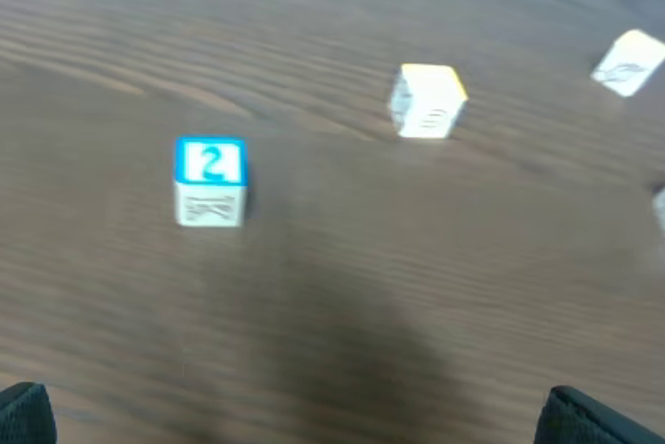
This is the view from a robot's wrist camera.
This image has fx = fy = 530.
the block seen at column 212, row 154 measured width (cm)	3
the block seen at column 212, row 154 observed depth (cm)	24
